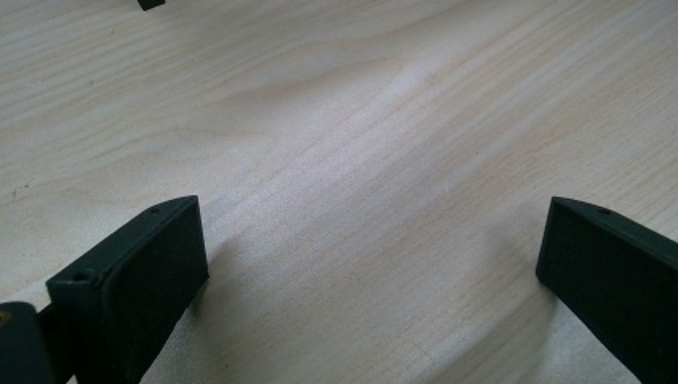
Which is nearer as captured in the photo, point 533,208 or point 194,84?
point 533,208

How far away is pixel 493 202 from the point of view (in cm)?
10.8

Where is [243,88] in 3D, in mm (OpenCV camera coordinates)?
(-36, -39, 130)

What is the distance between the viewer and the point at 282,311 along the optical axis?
0.096 metres

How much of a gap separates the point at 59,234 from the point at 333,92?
101 mm

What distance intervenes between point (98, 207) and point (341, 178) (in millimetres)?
78

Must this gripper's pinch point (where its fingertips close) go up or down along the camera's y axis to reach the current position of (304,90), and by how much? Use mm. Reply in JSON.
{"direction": "up", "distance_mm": 45}

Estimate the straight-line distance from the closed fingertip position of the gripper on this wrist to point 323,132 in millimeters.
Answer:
33

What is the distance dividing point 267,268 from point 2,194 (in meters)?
0.092

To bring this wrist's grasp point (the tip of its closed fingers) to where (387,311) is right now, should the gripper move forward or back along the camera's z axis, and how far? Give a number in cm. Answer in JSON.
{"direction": "back", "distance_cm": 1.8}

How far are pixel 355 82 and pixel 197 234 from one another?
0.266ft

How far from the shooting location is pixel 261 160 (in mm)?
116

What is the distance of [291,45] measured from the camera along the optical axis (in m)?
0.139

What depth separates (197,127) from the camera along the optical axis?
0.123 meters

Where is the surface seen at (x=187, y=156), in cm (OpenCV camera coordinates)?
(-5.2, -1.2, 11.8)

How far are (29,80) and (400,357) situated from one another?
0.545 ft

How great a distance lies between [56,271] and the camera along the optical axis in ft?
0.333

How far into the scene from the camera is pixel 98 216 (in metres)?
0.109

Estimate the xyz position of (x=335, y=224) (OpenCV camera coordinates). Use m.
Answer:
(-0.001, 0.010, 0.106)

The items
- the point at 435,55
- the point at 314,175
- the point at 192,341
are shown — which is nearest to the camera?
the point at 192,341

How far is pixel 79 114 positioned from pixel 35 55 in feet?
0.131

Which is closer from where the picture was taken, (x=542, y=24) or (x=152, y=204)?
(x=152, y=204)

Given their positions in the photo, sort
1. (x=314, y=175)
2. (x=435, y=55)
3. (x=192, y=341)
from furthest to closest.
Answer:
(x=435, y=55), (x=314, y=175), (x=192, y=341)

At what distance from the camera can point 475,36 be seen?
0.461ft

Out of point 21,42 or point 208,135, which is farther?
point 21,42

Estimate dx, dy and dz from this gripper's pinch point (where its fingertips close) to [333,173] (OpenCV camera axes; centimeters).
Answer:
(-1.2, -1.4, 0.1)

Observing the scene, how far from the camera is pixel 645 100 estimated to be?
0.125 m
